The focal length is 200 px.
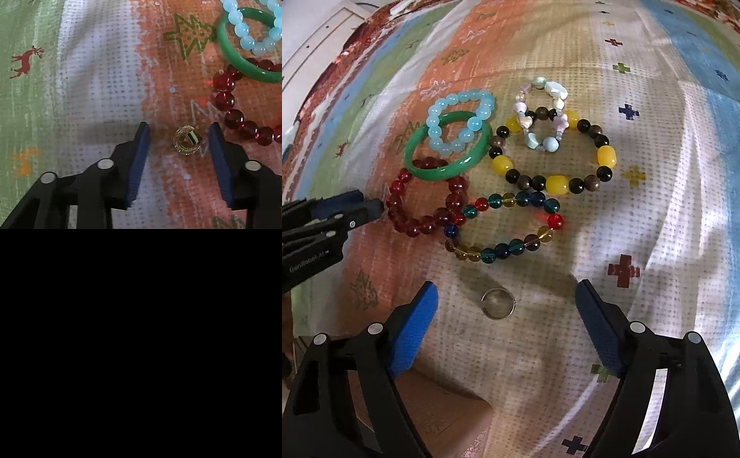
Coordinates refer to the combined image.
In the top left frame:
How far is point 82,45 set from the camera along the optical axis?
140 mm

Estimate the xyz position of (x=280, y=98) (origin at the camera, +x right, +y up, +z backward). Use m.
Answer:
(0.101, 0.008, -0.118)

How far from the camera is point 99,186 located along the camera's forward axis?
75 millimetres

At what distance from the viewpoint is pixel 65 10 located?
14.9 cm

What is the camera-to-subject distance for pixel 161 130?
0.125 metres

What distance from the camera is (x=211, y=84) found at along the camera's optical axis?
0.414 feet

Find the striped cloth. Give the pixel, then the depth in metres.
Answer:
[98, 49], 0.138 metres

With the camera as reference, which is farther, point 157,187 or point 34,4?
point 34,4

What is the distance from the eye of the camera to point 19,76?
0.472 feet

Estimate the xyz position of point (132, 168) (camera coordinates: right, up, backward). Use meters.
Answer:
(-0.005, -0.025, -0.087)

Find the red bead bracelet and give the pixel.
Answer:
[259,106]

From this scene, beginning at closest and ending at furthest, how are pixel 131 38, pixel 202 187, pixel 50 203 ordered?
pixel 50 203, pixel 202 187, pixel 131 38

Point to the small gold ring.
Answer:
[187, 143]

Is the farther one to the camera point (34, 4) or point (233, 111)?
point (34, 4)

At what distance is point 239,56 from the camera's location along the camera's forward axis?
4.51 inches

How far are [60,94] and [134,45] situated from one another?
6.6 centimetres

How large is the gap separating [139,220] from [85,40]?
0.133 metres

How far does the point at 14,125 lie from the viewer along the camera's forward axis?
0.137 metres

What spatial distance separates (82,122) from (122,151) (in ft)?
0.147
